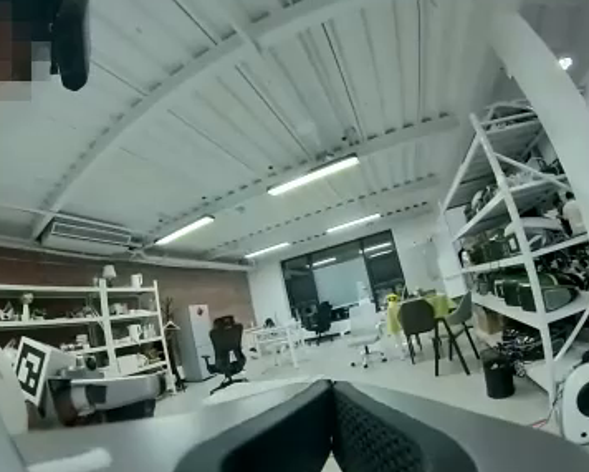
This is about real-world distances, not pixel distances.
Measured point to point, point (x=482, y=101) and point (x=119, y=360) are 5.8 meters apart.
Seen from the camera, point (x=482, y=101) lies at a depth of 2.1 meters.
distance from point (x=265, y=134) to point (x=526, y=134) is roughly 2.5 meters
The distance from the camera to point (x=422, y=121) is 2.8 meters.
When point (x=265, y=134) and point (x=119, y=360) are compared by distance to the camera, the closer is point (x=265, y=134).
The distance from the camera to point (x=526, y=134) is 1.3 meters.
In this image, the depth of point (x=361, y=32) is roughly 1.6 meters.
The depth of point (x=364, y=290) is 4.3 meters.
